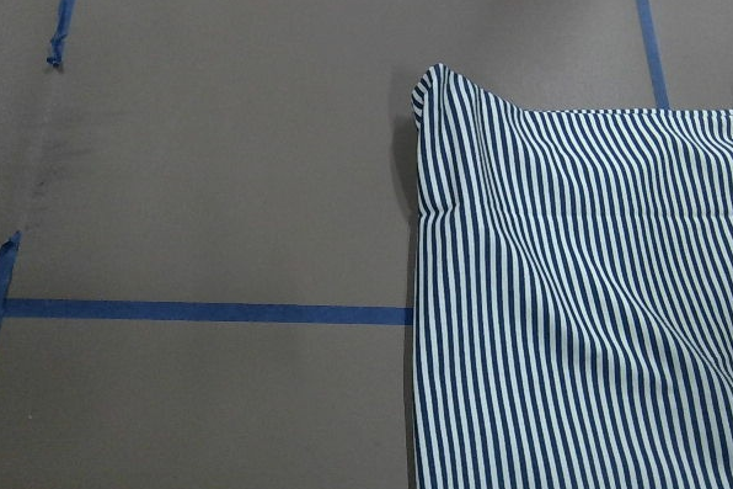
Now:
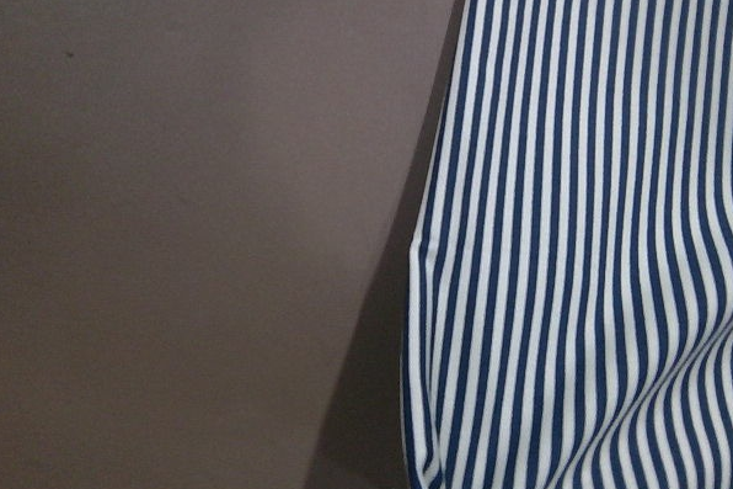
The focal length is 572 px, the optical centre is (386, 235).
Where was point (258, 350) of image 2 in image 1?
out of view
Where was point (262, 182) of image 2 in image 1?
out of view
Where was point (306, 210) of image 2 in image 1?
out of view
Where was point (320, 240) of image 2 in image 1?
out of view
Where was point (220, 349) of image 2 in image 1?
out of view
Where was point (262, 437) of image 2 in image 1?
out of view
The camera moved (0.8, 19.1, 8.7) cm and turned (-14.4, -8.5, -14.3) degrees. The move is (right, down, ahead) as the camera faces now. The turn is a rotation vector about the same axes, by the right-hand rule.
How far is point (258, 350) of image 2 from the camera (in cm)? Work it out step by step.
Same point in image 1: out of view, so can't triangulate
Estimated depth ≈ 21.2 cm
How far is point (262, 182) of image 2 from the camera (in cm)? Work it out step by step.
Same point in image 1: out of view, so can't triangulate
Estimated depth ≈ 21.7 cm
